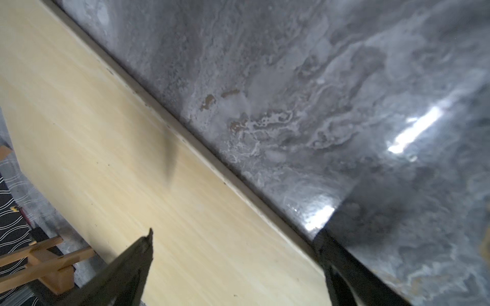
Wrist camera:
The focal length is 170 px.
1. Please report the up or down distance, in the wrist camera image, between the gripper's pointing line and the board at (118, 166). Give it in mm. Answer in a sentence.
To bring the jaws onto the board vertically in the wrist view, the gripper should travel 10 millimeters up.
2. is the gripper right of the board
Yes.
3. The board — how far ahead of the fingertips along the approach axis (mm)? Answer in a sentence.
Moving straight along its axis, the tool tip reaches the level of the board after 63 millimeters.
